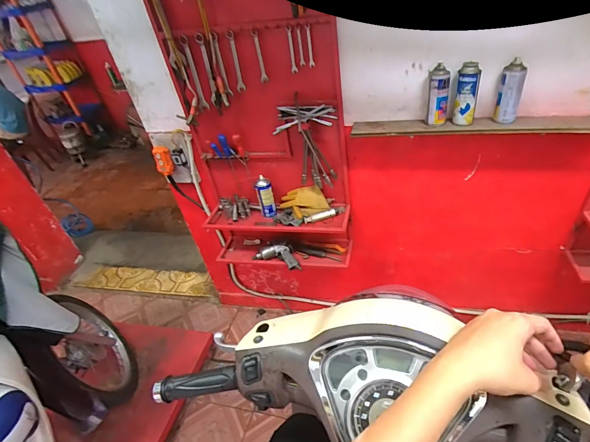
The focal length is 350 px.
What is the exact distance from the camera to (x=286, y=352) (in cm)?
44.8

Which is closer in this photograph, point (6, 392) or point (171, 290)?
point (6, 392)

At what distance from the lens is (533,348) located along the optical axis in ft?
1.219

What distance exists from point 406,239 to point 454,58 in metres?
0.738

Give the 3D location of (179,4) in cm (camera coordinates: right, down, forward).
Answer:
(-33.7, -64.6, 106.8)

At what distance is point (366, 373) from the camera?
0.419 metres

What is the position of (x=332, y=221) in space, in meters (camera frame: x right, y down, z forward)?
(0.152, 0.001, 1.349)

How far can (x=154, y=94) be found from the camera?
131.1 centimetres

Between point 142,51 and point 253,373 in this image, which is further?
point 142,51

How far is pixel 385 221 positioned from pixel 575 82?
767 mm

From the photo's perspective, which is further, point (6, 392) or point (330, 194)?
point (330, 194)

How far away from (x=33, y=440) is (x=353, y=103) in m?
1.454

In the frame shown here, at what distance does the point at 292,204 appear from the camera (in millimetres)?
1386

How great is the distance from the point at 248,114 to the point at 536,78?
2.999ft

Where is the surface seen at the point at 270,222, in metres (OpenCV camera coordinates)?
(-0.093, 0.005, 1.409)

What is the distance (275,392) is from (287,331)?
0.079m

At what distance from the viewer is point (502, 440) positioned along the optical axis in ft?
1.208

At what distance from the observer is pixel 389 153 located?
124.4cm

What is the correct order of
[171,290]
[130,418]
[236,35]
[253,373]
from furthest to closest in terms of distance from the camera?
[171,290] > [130,418] > [236,35] > [253,373]

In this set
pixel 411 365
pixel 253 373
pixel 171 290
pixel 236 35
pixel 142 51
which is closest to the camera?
pixel 411 365

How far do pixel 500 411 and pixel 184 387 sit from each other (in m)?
0.402

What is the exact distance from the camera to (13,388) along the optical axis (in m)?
1.002

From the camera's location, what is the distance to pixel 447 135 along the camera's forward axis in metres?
1.130
